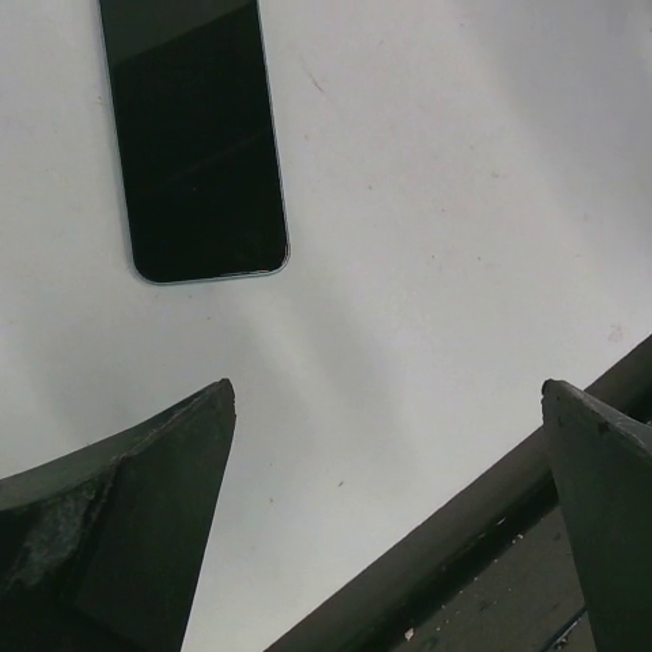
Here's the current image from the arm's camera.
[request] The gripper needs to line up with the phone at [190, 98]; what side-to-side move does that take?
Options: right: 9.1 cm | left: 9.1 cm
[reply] left: 9.1 cm
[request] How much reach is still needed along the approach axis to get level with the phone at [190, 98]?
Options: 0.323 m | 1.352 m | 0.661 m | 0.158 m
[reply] 0.158 m
